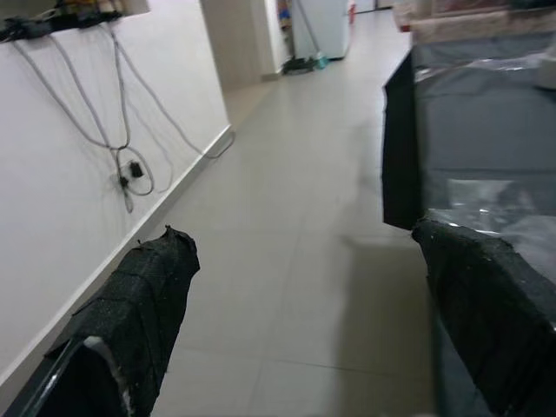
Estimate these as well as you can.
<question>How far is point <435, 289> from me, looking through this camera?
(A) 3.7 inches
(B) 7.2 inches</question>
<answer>A</answer>
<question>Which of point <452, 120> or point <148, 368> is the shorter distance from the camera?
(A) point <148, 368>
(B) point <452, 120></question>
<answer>A</answer>
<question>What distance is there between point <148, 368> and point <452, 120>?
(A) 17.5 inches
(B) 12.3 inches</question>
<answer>A</answer>
